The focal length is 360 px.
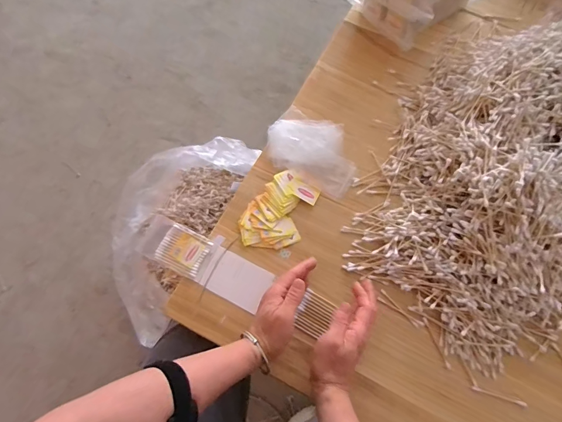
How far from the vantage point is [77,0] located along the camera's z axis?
1338mm

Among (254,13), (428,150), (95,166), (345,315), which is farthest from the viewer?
(254,13)

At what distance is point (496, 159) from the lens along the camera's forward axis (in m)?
0.49

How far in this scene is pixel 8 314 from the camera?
0.94 m

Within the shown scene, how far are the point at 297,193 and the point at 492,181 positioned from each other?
0.861 feet

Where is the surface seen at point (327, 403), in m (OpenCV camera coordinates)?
(0.051, 0.209, 0.392)

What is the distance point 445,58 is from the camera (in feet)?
2.15

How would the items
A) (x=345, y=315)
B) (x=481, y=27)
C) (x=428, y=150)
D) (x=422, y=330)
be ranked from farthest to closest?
1. (x=481, y=27)
2. (x=428, y=150)
3. (x=422, y=330)
4. (x=345, y=315)

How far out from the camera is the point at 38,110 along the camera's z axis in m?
1.08

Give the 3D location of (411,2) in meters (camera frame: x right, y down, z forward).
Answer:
(0.202, -0.321, 0.557)

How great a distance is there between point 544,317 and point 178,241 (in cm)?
50.8

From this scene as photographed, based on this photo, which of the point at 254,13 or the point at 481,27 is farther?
the point at 254,13

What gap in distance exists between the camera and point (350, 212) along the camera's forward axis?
0.55 meters

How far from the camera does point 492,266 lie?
46.4cm

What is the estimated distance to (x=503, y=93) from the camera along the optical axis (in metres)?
0.53

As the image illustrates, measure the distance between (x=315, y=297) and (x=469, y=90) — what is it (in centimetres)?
38.6

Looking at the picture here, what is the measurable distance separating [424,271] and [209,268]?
0.30 metres

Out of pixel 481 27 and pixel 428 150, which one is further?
pixel 481 27

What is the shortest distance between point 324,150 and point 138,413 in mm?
416

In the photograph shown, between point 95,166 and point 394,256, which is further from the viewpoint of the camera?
point 95,166

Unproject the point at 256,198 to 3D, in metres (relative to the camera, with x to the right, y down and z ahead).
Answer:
(-0.037, -0.019, 0.548)

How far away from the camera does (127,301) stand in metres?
0.88

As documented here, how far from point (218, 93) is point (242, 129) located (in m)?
0.14
